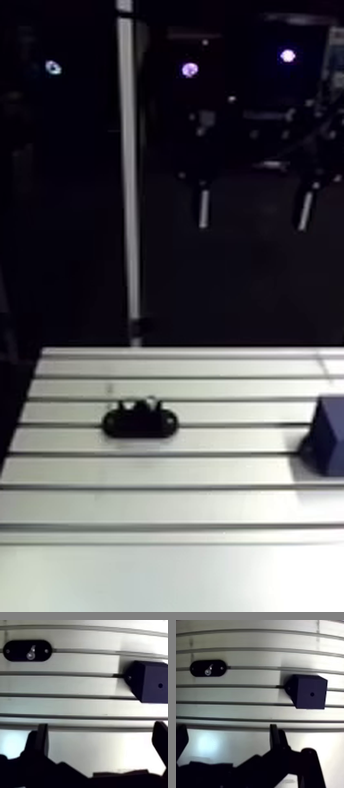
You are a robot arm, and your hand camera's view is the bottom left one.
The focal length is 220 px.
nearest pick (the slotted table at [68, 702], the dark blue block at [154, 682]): the dark blue block
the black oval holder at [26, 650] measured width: 4.5 centimetres
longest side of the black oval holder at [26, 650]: 10.7 centimetres
